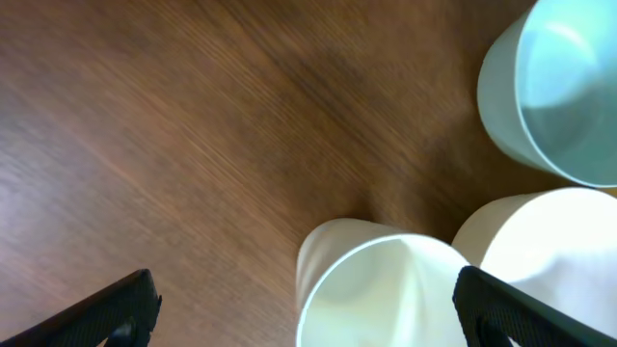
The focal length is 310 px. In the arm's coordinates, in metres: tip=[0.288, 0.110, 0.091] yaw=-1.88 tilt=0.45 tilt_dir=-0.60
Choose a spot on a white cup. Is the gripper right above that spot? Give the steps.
White cup: pixel (387, 288)
Spot straight below the gripper: (285, 223)
Offset right in the picture: about 0.060 m
Offset up in the picture: about -0.036 m
Picture right, in the arm's axes = (cos(yaw), sin(yaw)) = (cos(-1.88), sin(-1.88)) = (-0.304, -0.953)
Picture up, in the arm's axes = (-sin(yaw), cos(yaw)) = (0.953, -0.304)
Move = offset right * picture right + offset up * picture up = 0.060 * (-0.304, -0.953) + (-0.036) * (0.953, -0.304) = (-0.053, -0.046) m
New position = tip + move = (0.288, 0.110) + (-0.053, -0.046) = (0.235, 0.064) m
Length of the move = sqrt((-0.053)^2 + (-0.046)^2) = 0.070 m
Lined up (within 0.02 m)? 0.070 >= 0.02, so no
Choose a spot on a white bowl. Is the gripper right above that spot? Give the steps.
White bowl: pixel (549, 240)
Spot straight below the gripper: (285, 223)
Offset right in the picture: about 0.179 m
Offset up in the picture: about -0.012 m
Picture right, in the arm's axes = (cos(yaw), sin(yaw)) = (cos(-1.88), sin(-1.88)) = (-0.304, -0.953)
Picture up, in the arm's axes = (-sin(yaw), cos(yaw)) = (0.953, -0.304)
Move = offset right * picture right + offset up * picture up = 0.179 * (-0.304, -0.953) + (-0.012) * (0.953, -0.304) = (-0.066, -0.167) m
New position = tip + move = (0.288, 0.110) + (-0.066, -0.167) = (0.222, -0.057) m
Length of the move = sqrt((-0.066)^2 + (-0.167)^2) = 0.180 m
Lined up (within 0.02 m)? 0.180 >= 0.02, so no
